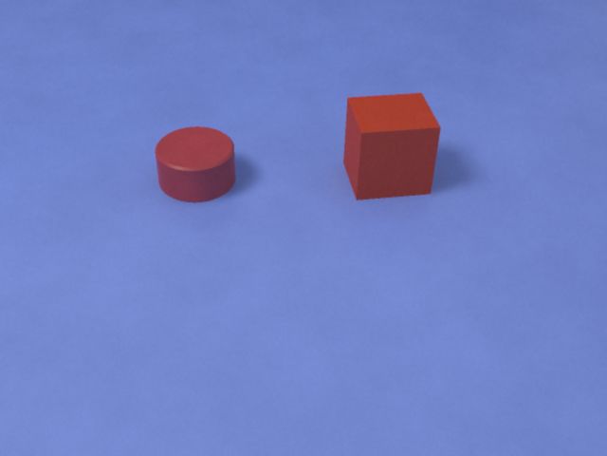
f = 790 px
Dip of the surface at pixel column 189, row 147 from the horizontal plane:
0°
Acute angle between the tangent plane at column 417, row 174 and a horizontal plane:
90°
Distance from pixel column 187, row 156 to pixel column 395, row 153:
0.124 m
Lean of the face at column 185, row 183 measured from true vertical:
0°
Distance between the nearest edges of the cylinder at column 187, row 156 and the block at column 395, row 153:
0.071 m
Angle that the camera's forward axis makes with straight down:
51°
